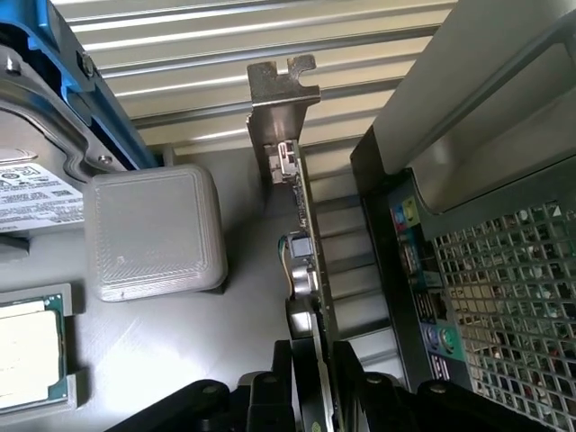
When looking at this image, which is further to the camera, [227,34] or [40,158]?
[227,34]

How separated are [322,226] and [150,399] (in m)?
0.142

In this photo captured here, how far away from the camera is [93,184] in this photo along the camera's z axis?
0.082m

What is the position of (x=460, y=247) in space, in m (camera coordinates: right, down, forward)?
(0.077, 0.012, 0.157)

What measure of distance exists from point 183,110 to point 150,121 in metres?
0.023

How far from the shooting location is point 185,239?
7.8 cm

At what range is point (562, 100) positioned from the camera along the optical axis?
9.4 centimetres

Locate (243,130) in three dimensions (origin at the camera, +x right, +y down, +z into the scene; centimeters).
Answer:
(-3.0, -6.1, 24.1)

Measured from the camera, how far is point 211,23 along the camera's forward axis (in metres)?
0.256

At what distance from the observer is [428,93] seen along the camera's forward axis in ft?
0.448

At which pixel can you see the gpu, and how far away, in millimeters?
[306,271], 140 millimeters

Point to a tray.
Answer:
[27, 352]

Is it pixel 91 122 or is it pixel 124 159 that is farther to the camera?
pixel 124 159

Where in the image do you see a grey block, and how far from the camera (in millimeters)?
(154, 229), 78 millimeters

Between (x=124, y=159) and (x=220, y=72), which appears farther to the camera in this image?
(x=220, y=72)

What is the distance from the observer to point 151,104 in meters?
0.239

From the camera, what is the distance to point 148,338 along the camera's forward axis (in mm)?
202

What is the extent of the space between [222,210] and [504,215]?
153 mm

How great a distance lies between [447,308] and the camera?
17.7 cm
